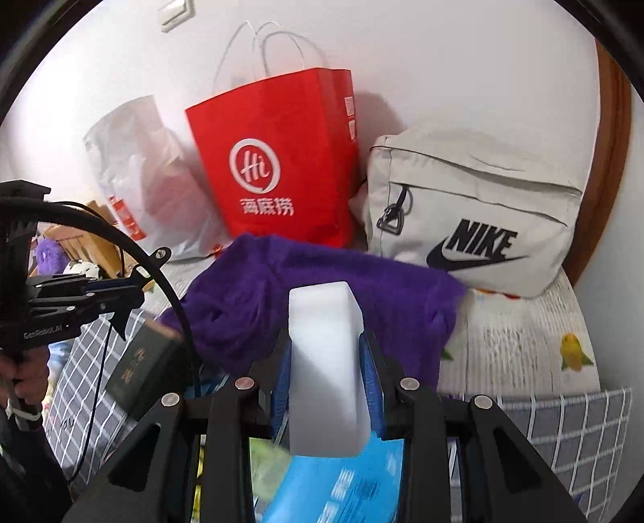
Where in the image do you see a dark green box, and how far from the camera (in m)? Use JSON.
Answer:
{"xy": [145, 362], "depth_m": 0.208}

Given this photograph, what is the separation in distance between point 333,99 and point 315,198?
5.22 inches

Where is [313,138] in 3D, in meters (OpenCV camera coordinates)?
(-0.017, -0.158, 0.259)

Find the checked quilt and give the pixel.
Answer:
[564,435]

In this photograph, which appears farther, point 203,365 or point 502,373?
point 203,365

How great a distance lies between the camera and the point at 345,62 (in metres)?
0.277

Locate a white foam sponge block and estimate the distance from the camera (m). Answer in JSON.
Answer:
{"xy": [322, 314], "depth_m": 0.104}

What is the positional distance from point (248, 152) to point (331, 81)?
14.5 centimetres

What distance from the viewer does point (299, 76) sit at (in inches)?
8.22

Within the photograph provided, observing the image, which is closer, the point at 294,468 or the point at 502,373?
the point at 294,468

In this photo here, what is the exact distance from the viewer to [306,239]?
0.370m

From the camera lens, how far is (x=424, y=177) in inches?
10.45

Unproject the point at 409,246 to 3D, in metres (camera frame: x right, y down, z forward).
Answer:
(0.103, -0.034, 0.302)

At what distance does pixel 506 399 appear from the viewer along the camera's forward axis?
18.0 cm

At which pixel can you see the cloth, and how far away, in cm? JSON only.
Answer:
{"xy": [322, 266], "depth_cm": 35.5}

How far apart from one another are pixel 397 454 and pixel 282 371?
0.125m

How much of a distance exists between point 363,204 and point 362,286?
117 mm

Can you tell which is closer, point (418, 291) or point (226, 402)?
point (226, 402)

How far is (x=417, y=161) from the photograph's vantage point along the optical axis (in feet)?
0.869

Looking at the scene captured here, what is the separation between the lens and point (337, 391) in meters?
0.086

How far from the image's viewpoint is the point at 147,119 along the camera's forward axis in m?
0.261
